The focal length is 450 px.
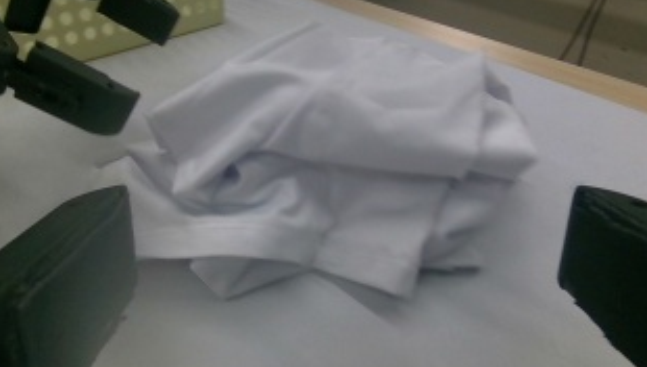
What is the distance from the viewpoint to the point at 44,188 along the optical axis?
238 millimetres

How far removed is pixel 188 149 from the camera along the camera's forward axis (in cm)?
19.2

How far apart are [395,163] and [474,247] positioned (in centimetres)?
5.9

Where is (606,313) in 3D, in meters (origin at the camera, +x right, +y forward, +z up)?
(0.052, 0.086, -0.024)

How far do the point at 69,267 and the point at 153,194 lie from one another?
130 mm

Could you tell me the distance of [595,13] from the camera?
1.234m

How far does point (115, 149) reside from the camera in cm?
26.8

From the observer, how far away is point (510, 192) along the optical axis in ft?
0.826

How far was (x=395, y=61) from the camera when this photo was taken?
21.2 cm

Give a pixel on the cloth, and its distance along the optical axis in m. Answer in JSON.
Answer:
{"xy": [353, 132], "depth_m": 0.183}

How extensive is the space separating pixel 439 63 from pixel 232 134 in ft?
0.340

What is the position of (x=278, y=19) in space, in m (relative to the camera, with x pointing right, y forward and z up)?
(-0.045, 0.450, 0.165)

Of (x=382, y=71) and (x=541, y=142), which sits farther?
(x=541, y=142)

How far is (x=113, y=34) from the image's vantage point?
362mm

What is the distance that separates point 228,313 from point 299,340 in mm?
31

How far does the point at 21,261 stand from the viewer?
6.2cm

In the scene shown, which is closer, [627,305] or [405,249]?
[627,305]

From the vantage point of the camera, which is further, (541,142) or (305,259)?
(541,142)
